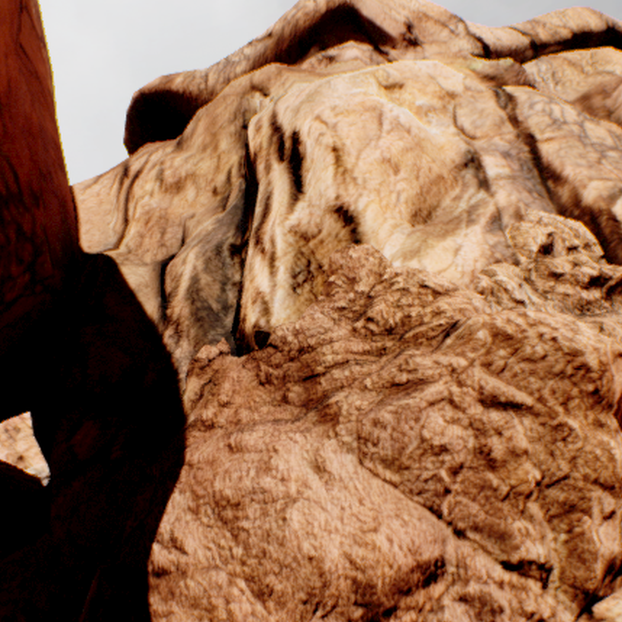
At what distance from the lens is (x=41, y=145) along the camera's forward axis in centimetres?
634

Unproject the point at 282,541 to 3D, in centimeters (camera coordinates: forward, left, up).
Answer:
(310, 21, -164)

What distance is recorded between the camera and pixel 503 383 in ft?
11.5

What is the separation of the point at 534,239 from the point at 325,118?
2804 mm

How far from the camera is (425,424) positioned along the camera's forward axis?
11.4ft

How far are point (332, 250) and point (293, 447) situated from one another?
2.48 m

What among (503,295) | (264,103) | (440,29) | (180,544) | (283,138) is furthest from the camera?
(440,29)

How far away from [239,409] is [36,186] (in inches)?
147

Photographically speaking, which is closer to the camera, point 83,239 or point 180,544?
point 180,544

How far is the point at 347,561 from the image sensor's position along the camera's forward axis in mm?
3016

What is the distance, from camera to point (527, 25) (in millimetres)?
15946

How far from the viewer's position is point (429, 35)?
13458mm

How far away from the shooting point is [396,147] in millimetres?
6074

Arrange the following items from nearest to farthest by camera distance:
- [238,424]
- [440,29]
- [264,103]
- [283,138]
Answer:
[238,424], [283,138], [264,103], [440,29]

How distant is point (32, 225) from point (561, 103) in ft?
26.6

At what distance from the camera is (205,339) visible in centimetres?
620

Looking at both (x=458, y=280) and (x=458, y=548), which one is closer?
(x=458, y=548)

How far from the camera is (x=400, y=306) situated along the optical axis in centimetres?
446

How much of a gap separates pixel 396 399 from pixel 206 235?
488 cm

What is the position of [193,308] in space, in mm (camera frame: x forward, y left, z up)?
(6413, 1663, 17)

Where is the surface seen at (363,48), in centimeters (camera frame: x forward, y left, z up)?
(1229, -116, 619)

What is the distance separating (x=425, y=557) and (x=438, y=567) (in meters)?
0.13

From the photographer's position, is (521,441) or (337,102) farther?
(337,102)
